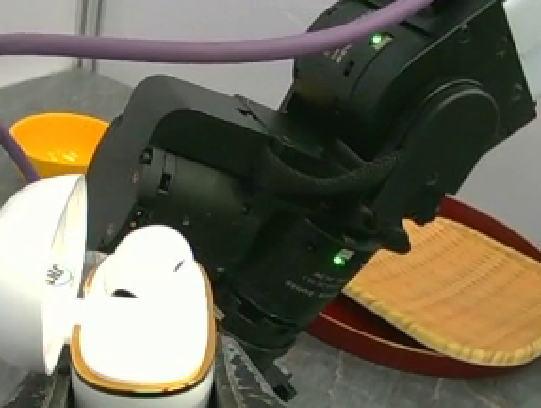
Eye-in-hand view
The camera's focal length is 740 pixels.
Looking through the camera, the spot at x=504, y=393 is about 57.7 cm away.
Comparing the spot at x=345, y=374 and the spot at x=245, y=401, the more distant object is the spot at x=345, y=374.
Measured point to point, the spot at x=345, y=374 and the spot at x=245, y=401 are 45.8 cm apart.
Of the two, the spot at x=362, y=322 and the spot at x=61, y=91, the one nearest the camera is the spot at x=362, y=322.
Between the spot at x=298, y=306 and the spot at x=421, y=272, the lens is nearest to the spot at x=298, y=306.
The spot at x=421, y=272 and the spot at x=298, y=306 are 37.1 cm apart.
